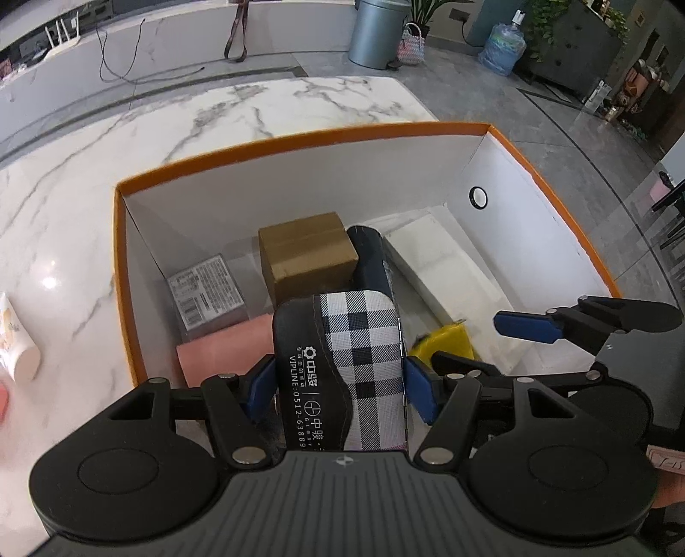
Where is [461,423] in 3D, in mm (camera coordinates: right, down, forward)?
(29, 35, 71)

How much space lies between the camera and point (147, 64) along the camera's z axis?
104.0cm

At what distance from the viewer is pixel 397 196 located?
0.950ft

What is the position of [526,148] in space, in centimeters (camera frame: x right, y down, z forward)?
(89.3, -66.8, 127.9)

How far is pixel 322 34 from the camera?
50.70 inches

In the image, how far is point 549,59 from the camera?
1.707 m

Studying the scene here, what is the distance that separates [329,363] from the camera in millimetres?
140

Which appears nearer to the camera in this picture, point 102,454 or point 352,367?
point 102,454

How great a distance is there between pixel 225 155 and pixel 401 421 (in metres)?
0.171

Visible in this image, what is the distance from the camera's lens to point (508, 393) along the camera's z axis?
0.284ft

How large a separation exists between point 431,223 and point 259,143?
0.172m

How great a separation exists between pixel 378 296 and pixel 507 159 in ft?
0.643

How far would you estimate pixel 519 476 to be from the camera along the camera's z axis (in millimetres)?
47

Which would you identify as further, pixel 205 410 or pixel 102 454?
pixel 205 410

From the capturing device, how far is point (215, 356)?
17.1 centimetres

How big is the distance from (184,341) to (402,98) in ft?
1.570

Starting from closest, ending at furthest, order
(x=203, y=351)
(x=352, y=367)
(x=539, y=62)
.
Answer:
(x=352, y=367) → (x=203, y=351) → (x=539, y=62)

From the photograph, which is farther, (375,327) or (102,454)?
(375,327)

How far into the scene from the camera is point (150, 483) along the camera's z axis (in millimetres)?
45

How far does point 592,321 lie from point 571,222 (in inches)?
4.00

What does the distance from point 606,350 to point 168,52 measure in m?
1.761

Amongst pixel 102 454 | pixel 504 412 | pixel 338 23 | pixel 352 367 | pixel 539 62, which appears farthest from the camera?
pixel 539 62

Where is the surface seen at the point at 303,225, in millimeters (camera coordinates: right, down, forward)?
(-28, -42, 219)
